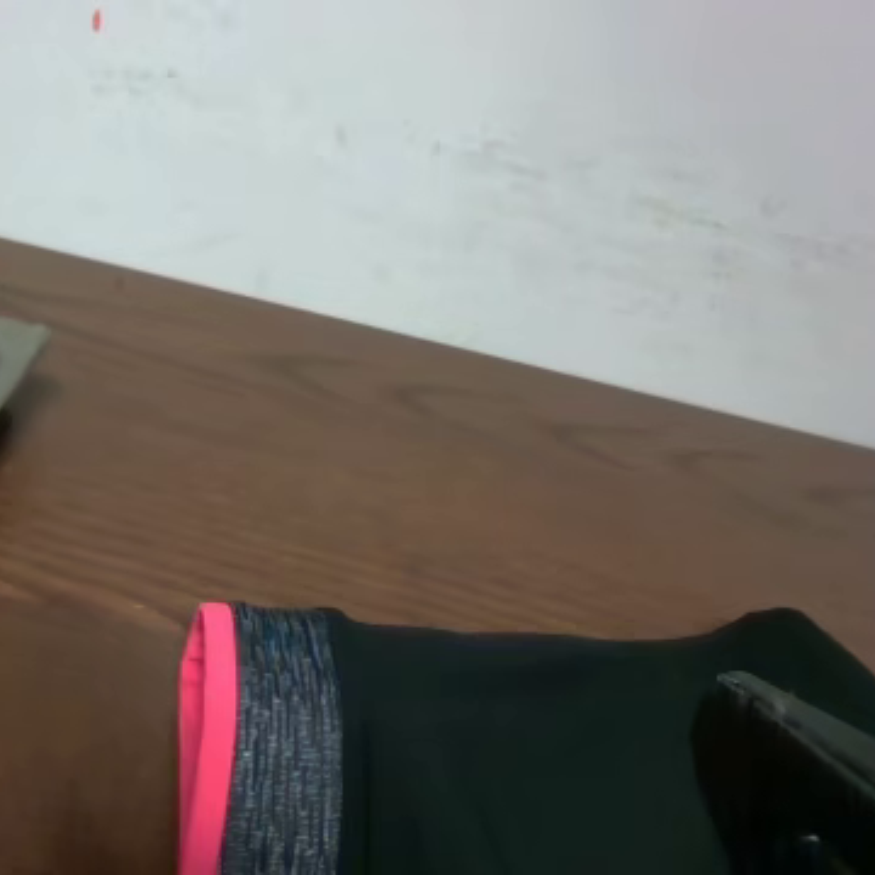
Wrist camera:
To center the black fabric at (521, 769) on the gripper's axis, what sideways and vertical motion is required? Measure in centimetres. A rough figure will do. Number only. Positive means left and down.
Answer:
-7, 16
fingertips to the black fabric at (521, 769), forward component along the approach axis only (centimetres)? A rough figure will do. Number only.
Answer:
13
